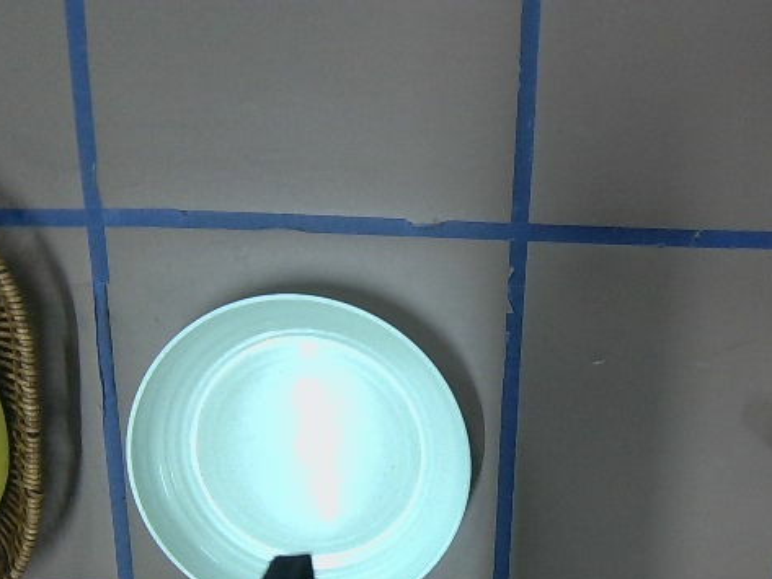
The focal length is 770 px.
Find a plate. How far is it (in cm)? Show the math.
Pixel: (296, 428)
Edges: (127, 428), (469, 480)
Apparent span = √((469 − 127)² + (480 − 428)²) = 346 px
True span ≈ 19.7 cm
Distance from the camera = focal length × true span ÷ apparent span = 770 × 19.7 ÷ 346 = 43.8 cm
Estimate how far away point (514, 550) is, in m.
0.481
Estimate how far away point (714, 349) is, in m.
0.446
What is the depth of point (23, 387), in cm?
41.9
